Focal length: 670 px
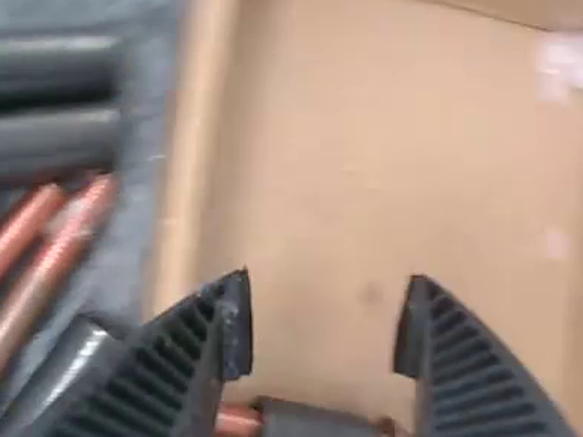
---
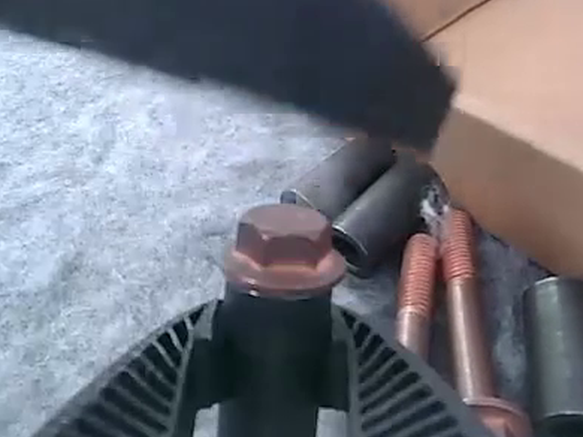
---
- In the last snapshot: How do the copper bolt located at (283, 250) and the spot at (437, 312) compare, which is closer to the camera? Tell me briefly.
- Going with the copper bolt located at (283, 250).
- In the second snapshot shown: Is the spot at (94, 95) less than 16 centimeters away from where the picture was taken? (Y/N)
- N
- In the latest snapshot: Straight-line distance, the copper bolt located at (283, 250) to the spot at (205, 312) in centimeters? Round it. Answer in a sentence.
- That's roughly 2 centimeters.
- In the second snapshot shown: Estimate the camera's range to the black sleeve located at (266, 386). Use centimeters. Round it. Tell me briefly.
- Roughly 11 centimeters.
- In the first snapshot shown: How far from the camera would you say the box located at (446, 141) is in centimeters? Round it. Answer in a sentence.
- It's roughly 22 centimeters from the lens.
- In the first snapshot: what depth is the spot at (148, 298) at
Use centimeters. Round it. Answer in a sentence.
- I'd estimate 19 centimeters.
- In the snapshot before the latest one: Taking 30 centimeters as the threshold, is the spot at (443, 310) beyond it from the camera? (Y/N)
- N
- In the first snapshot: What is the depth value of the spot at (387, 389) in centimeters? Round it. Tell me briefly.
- Depth: 21 centimeters.
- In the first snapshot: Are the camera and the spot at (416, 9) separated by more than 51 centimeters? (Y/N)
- N
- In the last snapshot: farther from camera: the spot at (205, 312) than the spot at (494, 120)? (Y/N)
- N
